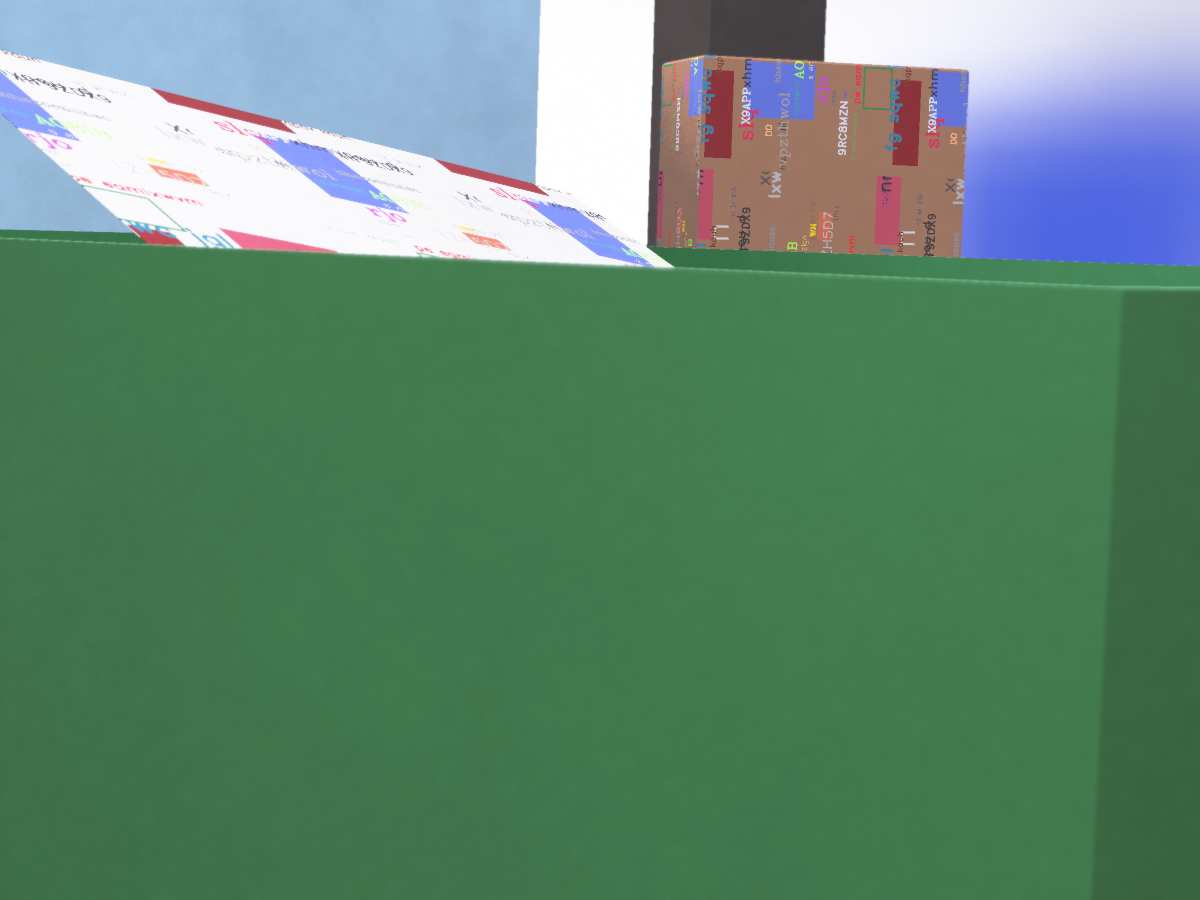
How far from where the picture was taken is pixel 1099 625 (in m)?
0.205

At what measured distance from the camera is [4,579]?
1.139 ft

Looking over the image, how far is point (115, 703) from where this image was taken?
0.326 meters

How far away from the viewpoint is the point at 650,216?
8.230 feet

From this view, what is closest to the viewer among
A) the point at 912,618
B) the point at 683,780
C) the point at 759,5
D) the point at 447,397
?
the point at 912,618

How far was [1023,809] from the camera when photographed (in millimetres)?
212

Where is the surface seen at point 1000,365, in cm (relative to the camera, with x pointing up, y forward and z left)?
(0.8, 21.2, -3.8)

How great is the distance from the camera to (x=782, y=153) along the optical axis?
752 mm

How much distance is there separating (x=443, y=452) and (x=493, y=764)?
0.038 meters

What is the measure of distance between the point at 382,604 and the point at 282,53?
2.372ft

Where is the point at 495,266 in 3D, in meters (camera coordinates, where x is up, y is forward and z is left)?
(0.021, 0.263, 0.012)

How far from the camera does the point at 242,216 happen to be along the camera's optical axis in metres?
0.444

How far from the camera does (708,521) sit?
240 millimetres

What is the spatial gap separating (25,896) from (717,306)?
17.1 centimetres

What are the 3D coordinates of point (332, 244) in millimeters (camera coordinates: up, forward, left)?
(42, 456, 54)

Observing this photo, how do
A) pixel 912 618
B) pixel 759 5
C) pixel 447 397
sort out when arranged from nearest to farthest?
pixel 912 618 → pixel 447 397 → pixel 759 5

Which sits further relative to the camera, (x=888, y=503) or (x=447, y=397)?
(x=447, y=397)

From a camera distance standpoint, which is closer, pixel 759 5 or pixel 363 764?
pixel 363 764

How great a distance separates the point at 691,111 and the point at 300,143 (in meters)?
0.254

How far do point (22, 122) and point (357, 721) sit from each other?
19.3 centimetres

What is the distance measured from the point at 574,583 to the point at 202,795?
3.26 inches

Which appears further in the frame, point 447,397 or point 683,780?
point 447,397

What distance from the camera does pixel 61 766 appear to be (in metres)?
0.338
